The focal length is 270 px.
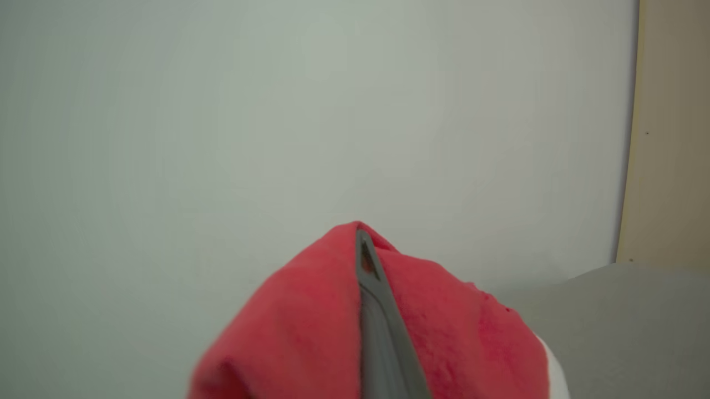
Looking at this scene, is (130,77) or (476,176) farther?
(476,176)

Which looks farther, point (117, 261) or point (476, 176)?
point (476, 176)

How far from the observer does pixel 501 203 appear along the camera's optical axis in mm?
749

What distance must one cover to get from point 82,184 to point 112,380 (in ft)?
1.427

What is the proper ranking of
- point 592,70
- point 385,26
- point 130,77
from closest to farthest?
1. point 130,77
2. point 385,26
3. point 592,70

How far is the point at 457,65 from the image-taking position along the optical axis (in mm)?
640

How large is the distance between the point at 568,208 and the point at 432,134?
47.5cm

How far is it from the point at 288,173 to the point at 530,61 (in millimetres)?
672

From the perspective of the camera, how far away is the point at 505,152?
2.338 feet

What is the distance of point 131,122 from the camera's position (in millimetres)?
503

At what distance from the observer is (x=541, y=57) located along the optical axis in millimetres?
678

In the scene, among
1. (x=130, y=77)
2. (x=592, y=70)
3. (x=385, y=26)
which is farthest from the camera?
(x=592, y=70)

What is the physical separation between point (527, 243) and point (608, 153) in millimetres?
356

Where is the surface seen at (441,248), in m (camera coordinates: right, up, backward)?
(0.235, -0.074, -0.730)

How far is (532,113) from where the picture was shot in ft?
2.258

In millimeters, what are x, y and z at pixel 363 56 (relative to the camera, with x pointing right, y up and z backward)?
(20, 360, -587)

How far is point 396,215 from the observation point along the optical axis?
2.228 feet

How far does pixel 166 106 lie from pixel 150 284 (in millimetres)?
366

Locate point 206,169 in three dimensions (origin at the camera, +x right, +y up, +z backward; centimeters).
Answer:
(-30.4, 10.6, -55.4)

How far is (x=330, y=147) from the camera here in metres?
0.608

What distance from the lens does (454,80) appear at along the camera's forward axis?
64.5 centimetres

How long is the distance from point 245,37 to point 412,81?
0.364 m

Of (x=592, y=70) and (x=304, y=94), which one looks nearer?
(x=304, y=94)
